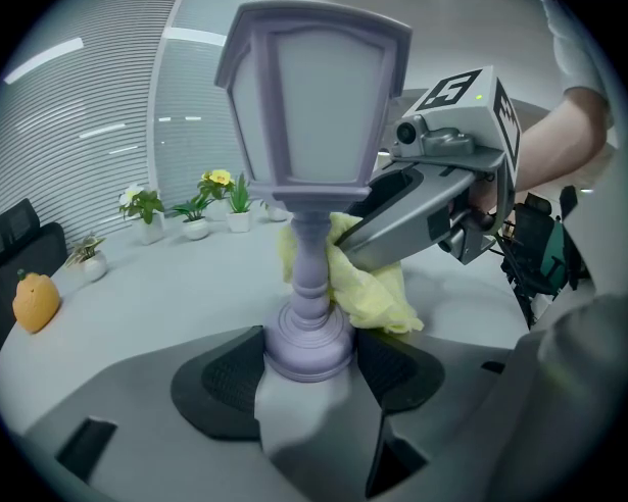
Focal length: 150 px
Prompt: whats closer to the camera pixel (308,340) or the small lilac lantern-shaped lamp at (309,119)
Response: small lilac lantern-shaped lamp at (309,119)

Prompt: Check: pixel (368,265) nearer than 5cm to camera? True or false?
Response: False

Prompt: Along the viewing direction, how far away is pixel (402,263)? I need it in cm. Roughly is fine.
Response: 23

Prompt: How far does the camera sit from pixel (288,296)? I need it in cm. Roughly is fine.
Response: 16

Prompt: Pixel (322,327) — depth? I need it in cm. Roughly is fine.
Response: 8

